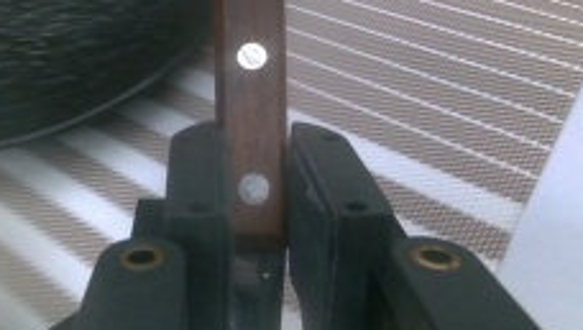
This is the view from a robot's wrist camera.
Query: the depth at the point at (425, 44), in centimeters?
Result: about 22.8 centimeters
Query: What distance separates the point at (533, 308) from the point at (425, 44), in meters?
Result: about 0.106 meters
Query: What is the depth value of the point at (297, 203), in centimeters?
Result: about 8.7 centimeters
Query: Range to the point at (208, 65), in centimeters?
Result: about 22.8 centimeters
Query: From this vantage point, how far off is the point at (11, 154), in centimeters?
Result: about 20.7 centimeters
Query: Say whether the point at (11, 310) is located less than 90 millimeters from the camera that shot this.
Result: no
